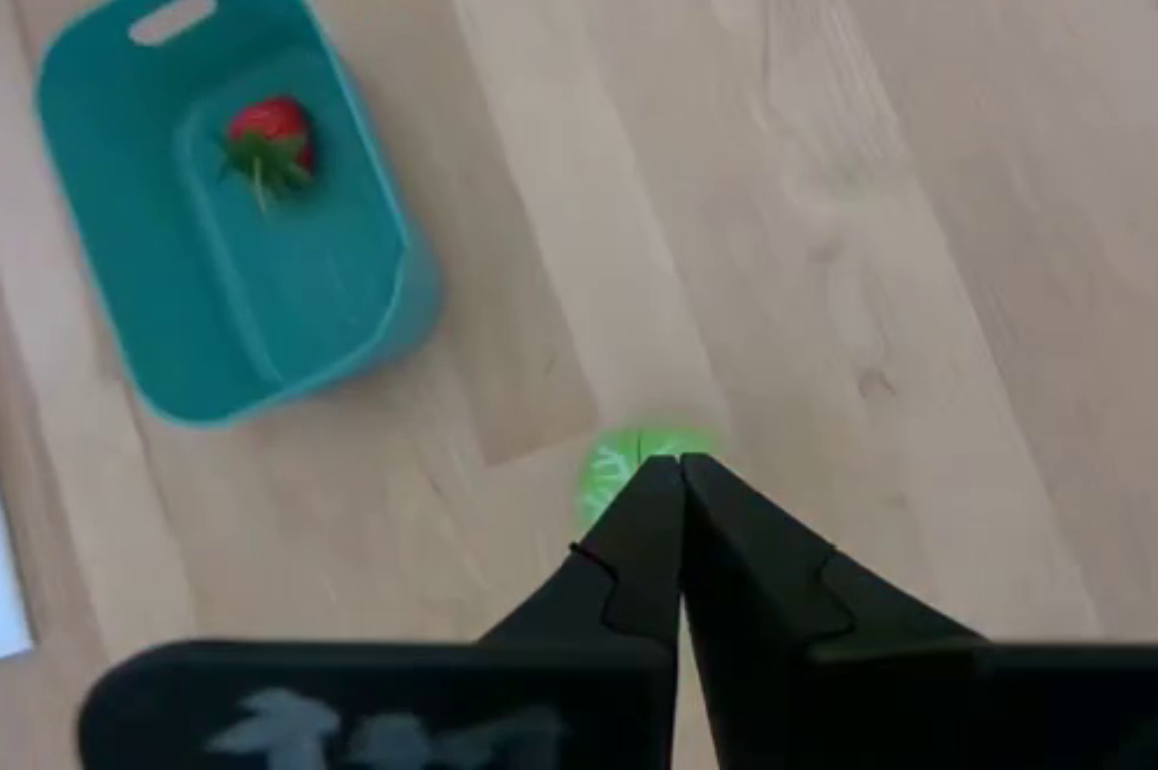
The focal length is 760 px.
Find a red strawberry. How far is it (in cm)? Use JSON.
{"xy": [265, 147], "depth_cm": 29.4}
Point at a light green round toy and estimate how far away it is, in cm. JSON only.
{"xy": [611, 458], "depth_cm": 25.7}
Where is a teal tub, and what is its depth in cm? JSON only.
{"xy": [270, 302], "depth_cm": 31.8}
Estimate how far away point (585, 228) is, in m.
0.301
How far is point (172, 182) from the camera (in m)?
0.310
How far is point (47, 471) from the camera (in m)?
0.336
